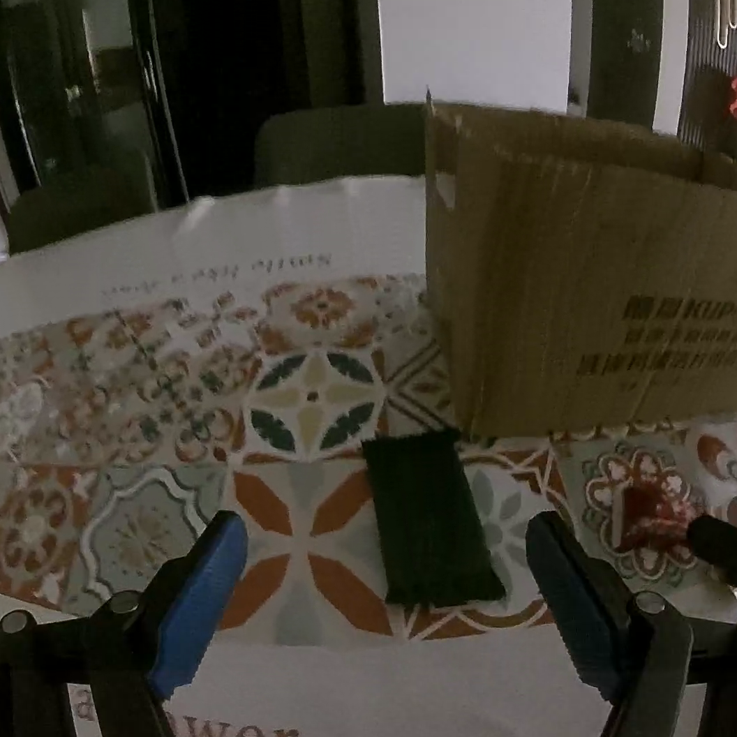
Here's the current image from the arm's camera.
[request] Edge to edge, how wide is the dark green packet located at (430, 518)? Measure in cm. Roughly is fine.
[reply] Around 5 centimetres
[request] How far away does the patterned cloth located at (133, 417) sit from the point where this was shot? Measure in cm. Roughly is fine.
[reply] Around 25 centimetres
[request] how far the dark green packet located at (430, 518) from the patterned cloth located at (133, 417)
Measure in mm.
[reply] Around 206 millimetres
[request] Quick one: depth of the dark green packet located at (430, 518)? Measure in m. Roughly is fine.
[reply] Around 0.19 metres
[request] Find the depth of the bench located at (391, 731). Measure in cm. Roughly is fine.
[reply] Around 13 centimetres
